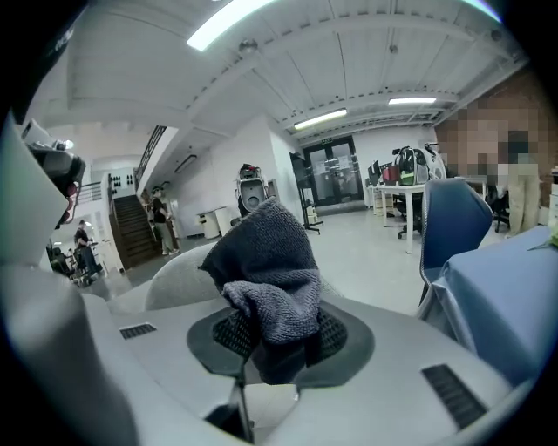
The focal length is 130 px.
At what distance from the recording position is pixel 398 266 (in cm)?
109.6

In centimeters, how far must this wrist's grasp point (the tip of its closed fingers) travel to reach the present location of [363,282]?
134.9

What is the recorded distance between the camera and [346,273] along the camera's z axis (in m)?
1.313

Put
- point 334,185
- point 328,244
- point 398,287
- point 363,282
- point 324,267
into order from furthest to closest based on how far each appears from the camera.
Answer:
1. point 334,185
2. point 328,244
3. point 324,267
4. point 363,282
5. point 398,287

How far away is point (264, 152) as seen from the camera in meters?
2.677

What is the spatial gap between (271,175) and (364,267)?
95.37 inches

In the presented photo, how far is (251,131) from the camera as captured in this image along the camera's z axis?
2.677m

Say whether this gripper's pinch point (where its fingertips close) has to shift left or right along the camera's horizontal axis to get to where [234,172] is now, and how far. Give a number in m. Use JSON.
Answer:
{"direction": "left", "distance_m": 1.234}

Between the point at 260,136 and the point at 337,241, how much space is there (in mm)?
2753

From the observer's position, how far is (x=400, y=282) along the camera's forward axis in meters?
0.891

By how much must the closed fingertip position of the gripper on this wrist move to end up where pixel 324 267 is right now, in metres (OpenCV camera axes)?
(0.517, 0.488, 1.430)

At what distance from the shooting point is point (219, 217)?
332.9cm

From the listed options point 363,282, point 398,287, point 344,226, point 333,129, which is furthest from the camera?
point 333,129

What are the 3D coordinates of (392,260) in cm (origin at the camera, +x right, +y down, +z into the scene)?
(124.9, 42.2, 122.1)

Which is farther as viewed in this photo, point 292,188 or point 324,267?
point 292,188

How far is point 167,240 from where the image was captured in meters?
2.726

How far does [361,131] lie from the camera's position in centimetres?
374.7

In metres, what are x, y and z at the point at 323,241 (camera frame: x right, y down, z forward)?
(0.742, 0.332, 2.390)

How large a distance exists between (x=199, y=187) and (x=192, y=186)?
45.4 centimetres

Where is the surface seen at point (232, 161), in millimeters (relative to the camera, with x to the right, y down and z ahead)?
(-1317, -1619, 3105)

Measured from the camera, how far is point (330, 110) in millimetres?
2518

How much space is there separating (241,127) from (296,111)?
1.422 metres

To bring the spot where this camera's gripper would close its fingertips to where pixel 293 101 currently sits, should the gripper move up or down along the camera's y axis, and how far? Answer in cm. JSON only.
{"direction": "up", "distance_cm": 275.6}

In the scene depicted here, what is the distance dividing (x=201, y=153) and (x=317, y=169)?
13.879 ft

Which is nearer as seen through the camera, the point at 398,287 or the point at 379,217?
the point at 398,287

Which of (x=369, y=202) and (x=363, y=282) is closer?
(x=363, y=282)

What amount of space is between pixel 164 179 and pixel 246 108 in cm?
411.7
